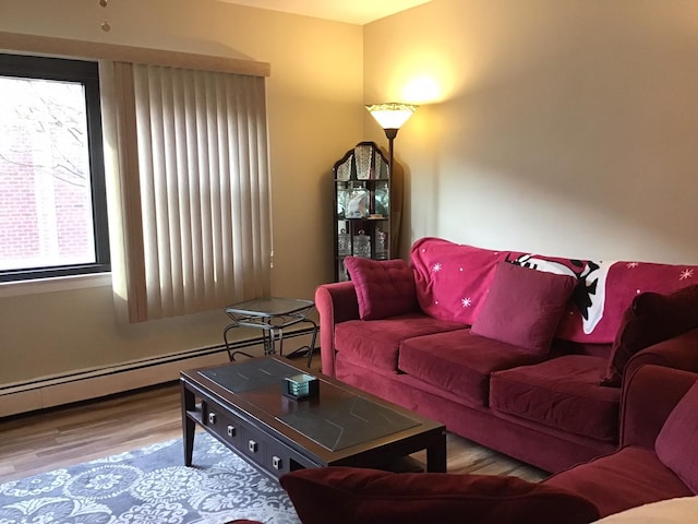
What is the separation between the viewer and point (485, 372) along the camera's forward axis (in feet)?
9.19

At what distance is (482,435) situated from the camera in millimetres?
2895

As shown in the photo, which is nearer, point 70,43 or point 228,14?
point 70,43

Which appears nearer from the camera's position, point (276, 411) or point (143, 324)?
point (276, 411)

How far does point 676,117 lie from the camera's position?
9.87ft

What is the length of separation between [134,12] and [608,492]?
3521 mm

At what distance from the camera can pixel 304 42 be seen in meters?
4.48

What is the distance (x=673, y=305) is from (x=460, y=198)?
183cm

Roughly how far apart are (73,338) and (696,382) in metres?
3.23

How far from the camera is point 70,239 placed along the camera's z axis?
148 inches

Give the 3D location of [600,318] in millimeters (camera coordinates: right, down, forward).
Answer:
(1180, 264, 2975)

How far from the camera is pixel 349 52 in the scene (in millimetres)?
4723

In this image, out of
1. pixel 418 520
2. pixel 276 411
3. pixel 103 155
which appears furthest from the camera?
pixel 103 155

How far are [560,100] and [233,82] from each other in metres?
2.01

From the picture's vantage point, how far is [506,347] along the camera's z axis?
3057mm

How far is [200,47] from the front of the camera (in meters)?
4.00

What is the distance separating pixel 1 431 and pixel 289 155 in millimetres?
2452

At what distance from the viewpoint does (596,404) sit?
2387mm

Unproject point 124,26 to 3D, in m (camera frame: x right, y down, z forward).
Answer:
(-1.31, -1.37, 3.71)

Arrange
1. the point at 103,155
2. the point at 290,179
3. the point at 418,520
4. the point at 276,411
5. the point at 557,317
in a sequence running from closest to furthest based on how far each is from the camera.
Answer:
1. the point at 418,520
2. the point at 276,411
3. the point at 557,317
4. the point at 103,155
5. the point at 290,179

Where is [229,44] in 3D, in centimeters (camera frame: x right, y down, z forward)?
(-78, -142, 413)

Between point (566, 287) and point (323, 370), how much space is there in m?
1.59

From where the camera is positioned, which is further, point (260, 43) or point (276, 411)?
point (260, 43)
